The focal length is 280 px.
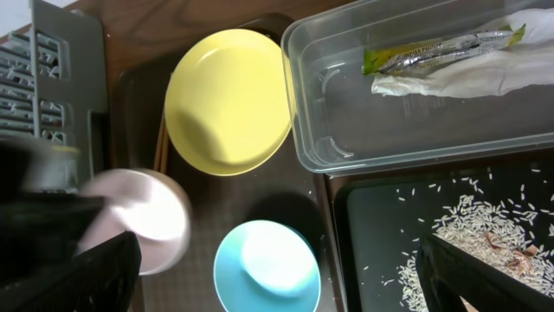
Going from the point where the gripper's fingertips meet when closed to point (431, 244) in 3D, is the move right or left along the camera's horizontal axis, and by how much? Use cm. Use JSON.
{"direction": "right", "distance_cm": 4.9}

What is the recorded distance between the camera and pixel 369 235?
30.6cm

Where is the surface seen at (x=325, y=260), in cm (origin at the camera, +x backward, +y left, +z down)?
(-31.9, -5.8, 12.0)

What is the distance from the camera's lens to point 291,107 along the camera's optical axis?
23.5 centimetres

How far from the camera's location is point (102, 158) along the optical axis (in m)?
0.424

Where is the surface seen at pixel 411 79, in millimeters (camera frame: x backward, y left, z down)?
(-270, -132, -73)

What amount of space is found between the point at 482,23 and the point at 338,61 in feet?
0.472

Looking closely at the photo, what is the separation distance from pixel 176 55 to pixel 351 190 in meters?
0.309

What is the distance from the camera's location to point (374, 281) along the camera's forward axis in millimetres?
301

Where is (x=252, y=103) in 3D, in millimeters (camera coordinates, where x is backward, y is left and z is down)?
(-361, 28, -66)

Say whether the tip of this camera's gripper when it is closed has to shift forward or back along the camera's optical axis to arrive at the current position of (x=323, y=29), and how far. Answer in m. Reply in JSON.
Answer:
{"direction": "forward", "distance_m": 0.158}

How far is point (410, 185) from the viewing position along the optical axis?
29.5 cm

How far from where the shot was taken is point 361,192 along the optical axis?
31.1cm

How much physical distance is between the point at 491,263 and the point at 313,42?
0.271 m

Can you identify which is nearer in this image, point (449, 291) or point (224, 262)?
point (449, 291)

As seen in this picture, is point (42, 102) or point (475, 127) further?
point (42, 102)

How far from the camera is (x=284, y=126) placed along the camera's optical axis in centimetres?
34.2

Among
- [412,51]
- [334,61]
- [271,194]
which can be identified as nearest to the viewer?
[412,51]

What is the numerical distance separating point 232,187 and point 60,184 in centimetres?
22.6

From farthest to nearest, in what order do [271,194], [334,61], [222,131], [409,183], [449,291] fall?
[222,131] → [271,194] → [334,61] → [409,183] → [449,291]

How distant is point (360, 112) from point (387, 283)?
187 millimetres

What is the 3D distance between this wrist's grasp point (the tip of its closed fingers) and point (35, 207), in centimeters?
23.3

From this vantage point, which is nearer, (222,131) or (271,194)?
(271,194)

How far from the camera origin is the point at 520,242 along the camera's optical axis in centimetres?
25.9

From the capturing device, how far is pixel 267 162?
0.351 m

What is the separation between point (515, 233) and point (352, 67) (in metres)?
0.229

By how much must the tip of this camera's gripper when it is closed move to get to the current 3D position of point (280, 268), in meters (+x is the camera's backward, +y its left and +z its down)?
(-0.239, -0.008, 0.100)
